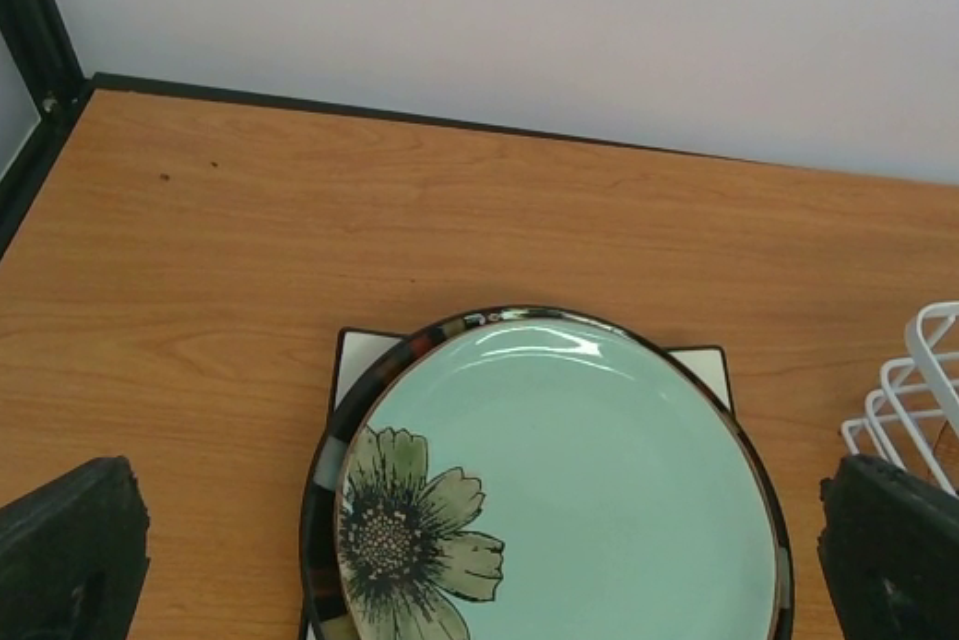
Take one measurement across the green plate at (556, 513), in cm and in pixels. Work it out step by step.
Real span ≈ 19.8 cm
Opposite edges: (338, 498), (769, 498)
Span in the image = 769 - 338 = 431 px
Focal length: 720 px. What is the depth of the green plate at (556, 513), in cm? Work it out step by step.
Depth = focal length · real span / span in the image = 720 · 19.8 / 431 = 33.1 cm
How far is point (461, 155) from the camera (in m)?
0.514
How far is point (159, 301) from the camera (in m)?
0.411
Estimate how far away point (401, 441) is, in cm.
34.1
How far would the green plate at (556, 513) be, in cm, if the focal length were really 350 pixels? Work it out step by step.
Depth = focal length · real span / span in the image = 350 · 19.8 / 431 = 16.1 cm
